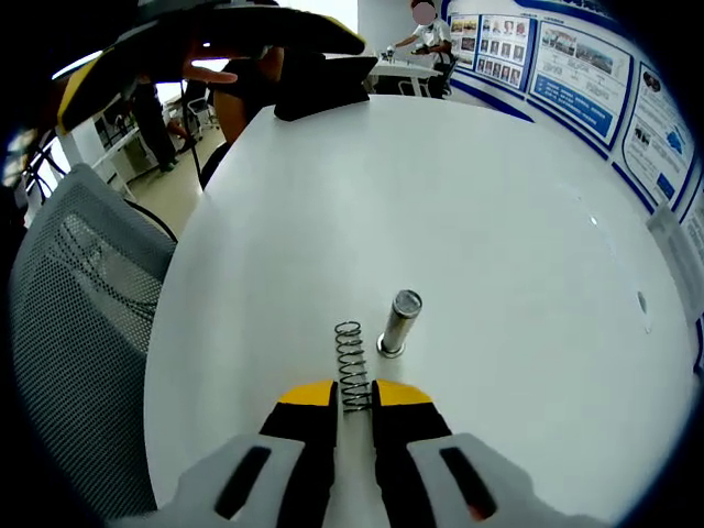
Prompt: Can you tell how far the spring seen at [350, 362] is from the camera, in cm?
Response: The camera is 12.7 centimeters from the spring seen at [350, 362].

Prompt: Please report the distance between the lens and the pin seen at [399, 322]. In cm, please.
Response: It's 8.9 centimeters away.

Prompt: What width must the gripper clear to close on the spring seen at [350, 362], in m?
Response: My estimate is 0.016 meters.

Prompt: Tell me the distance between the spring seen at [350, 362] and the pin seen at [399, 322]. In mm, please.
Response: 53 millimeters

